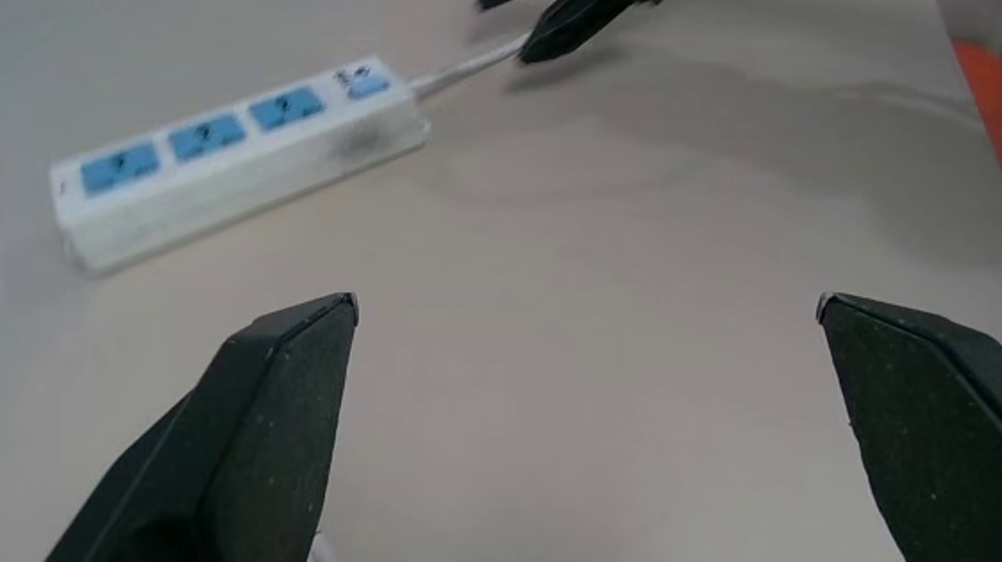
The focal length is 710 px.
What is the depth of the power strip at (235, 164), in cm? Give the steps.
Real size ≈ 17.4 cm
Endpoints: (60, 224), (417, 103)
Size in the image = √((417 - 60)² + (224 - 103)²) = 377 px
Depth = focal length · real size / size in the image = 710 · 17.4 / 377 = 32.8 cm
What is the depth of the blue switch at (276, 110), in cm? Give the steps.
Real size ≈ 3.3 cm
Endpoints: (255, 119), (317, 96)
Size in the image = √((317 - 255)² + (119 - 96)²) = 66 px
Depth = focal length · real size / size in the image = 710 · 3.3 / 66 = 35.5 cm
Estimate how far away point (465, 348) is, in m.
0.280
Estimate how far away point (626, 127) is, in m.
0.379
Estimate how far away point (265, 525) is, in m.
0.070
